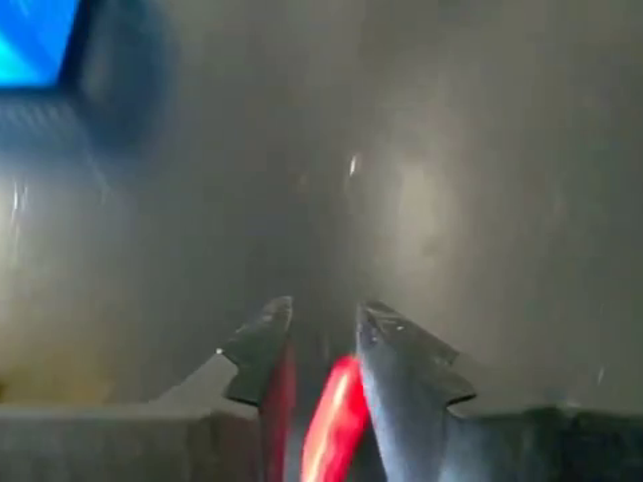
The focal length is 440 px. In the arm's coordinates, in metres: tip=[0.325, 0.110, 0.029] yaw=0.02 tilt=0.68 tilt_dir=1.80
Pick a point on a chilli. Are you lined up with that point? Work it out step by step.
Chilli: at (327, 400)
Going straight down, the gripper lands at: (340, 335)
Gap right in the picture ≈ -0.003 m
Gap up in the picture ≈ -0.020 m
Picture right, in the arm's axes = (cos(yaw), sin(yaw)) = (cos(0.02), sin(0.02)) = (1.000, 0.020)
Picture up, in the arm's axes = (-sin(yaw), cos(yaw)) = (-0.020, 1.000)
Move = gap right × picture right + gap up × picture up = -0.003 × (1.000, 0.020) + (-0.020) × (-0.020, 1.000) = (-0.003, -0.020) m
Goal = tip + move = (0.325, 0.110) + (-0.003, -0.020) = (0.322, 0.090) m
Length of the move = √((-0.003)² + (-0.020)²) = 0.02022 m
Lined up (within 0.02 m)? 0.02022 ≥ 0.02, so no
